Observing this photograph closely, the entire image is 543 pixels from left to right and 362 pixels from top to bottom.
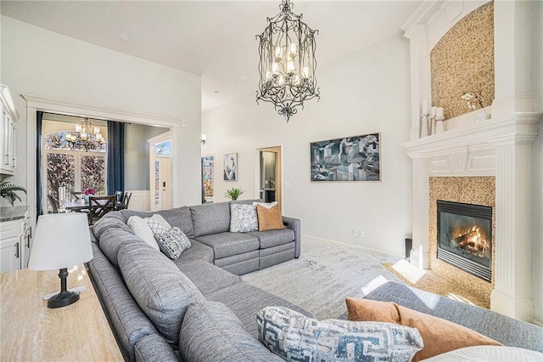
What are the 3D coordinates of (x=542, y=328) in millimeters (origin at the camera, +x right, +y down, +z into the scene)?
(1356, 736, 1228)

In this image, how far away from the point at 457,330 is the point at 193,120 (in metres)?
5.26

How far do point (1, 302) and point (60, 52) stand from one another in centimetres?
419

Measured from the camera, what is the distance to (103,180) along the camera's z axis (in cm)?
756

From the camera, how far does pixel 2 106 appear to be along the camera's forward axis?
2639 millimetres

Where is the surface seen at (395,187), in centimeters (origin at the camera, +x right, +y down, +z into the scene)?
(200, 10, 395)

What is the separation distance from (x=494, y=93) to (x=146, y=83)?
203 inches

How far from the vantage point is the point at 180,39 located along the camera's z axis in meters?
3.89

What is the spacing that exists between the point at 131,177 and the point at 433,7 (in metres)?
8.13

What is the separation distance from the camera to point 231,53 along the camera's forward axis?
4363 mm

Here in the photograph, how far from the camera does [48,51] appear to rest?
367 centimetres

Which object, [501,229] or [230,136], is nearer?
[501,229]

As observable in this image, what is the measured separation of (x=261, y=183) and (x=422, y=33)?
4491 mm

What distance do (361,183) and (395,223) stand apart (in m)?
0.86

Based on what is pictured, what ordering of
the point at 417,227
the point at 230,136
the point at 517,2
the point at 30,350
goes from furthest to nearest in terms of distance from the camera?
the point at 230,136
the point at 417,227
the point at 517,2
the point at 30,350

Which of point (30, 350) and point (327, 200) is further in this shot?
point (327, 200)

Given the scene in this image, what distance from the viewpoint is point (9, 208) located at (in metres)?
3.01

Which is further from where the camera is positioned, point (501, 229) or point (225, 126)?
point (225, 126)

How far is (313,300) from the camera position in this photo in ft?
8.29

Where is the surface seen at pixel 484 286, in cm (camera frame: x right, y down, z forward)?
(223, 111, 257)

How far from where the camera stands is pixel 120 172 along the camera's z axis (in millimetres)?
7293

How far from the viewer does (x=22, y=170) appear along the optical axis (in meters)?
3.48

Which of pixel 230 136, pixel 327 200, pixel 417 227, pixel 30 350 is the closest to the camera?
pixel 30 350
